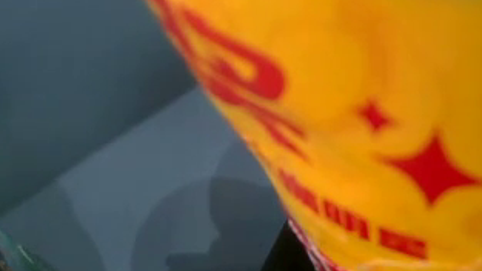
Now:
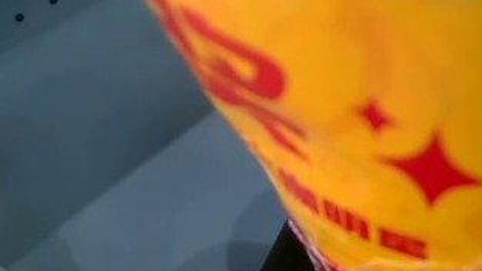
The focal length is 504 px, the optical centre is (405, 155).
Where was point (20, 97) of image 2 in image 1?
[21, 30]
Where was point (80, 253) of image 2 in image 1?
[82, 207]
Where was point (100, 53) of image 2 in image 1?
out of view
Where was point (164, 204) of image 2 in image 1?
[173, 160]
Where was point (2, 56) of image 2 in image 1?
out of view
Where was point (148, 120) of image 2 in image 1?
[160, 67]
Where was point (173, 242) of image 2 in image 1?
[182, 203]
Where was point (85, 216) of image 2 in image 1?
[88, 167]
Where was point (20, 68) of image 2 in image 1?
out of view
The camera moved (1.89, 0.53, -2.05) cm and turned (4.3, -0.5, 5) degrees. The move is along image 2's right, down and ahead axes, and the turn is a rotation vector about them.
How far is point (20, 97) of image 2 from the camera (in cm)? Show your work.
Match in image 1: (21, 30)
Lens distortion: too large to triangulate
Estimated depth ≈ 31.0 cm
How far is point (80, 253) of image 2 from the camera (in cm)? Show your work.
Match in image 1: (82, 207)
Lens distortion: small
With the camera's turn undone = (82, 207) rotated by (-4.3, 0.5, -5) degrees = (92, 273)
Disparity in y = 273 − 253 = 20 px
Pixels from centre = 273 − 155 = 118 px
Depth = (focal length × move down − pixels from centre × move ahead) ÷ disparity = (504 × 0.53 − 118 × (-2.05)) ÷ 20 = (267.12 − (-241.9)) ÷ 20 = 509.02 ÷ 20 = 25.5 cm
